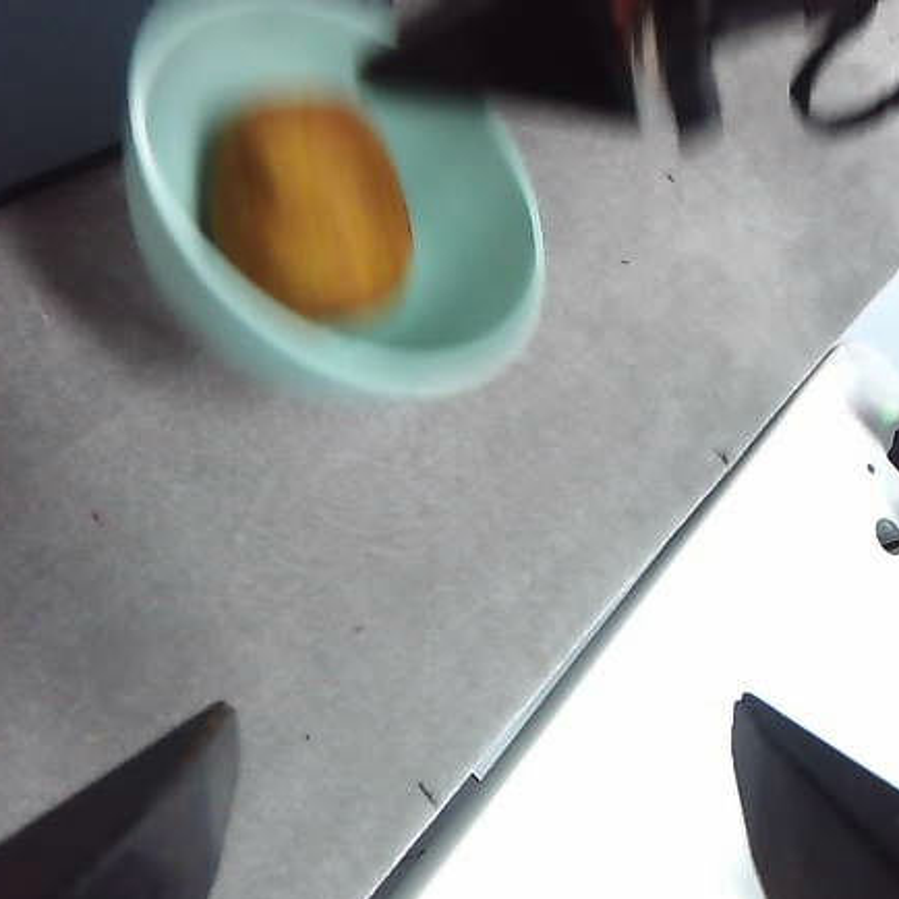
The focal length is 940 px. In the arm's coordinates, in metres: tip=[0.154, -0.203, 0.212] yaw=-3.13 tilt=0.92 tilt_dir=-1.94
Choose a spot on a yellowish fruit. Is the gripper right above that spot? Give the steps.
Yellowish fruit: pixel (309, 208)
Spot straight below the gripper: (209, 871)
Error right in the image ≈ -0.007 m, ignoring height (the point only appears right of the landing spot because of the viewpoint)
Error up in the image ≈ 0.188 m
Image right, in the arm's axes = (cos(yaw), sin(yaw)) = (cos(-3.13), sin(-3.13)) = (-1.000, -0.012)
Image up, in the arm's axes = (-sin(yaw), cos(yaw)) = (0.012, -1.000)
Move = error right · image right + error up · image up = -0.007 · (-1.000, -0.012) + 0.188 · (0.012, -1.000) = (0.009, -0.188) m
Goal = tip + move = (0.154, -0.203) + (0.009, -0.188) = (0.163, -0.391) m
Length of the move = √(0.009² + (-0.188)²) = 0.188 m
Lined up (within 0.02 m)? 0.188 ≥ 0.02, so no
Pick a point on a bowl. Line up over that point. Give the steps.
Bowl: pixel (494, 291)
Spot straight below the gripper: (209, 871)
Error right in the image ≈ 0.062 m
Error up in the image ≈ 0.186 m
Image right, in the arm's axes = (cos(yaw), sin(yaw)) = (cos(-3.13), sin(-3.13)) = (-1.000, -0.012)
Image up, in the arm's axes = (-sin(yaw), cos(yaw)) = (0.012, -1.000)
Move = error right · image right + error up · image up = 0.062 · (-1.000, -0.012) + 0.186 · (0.012, -1.000) = (-0.060, -0.187) m
Goal = tip + move = (0.154, -0.203) + (-0.060, -0.187) = (0.094, -0.390) m
Length of the move = √((-0.060)² + (-0.187)²) = 0.196 m
Lined up before moving (within 0.02 m)? 0.196 ≥ 0.02, so no
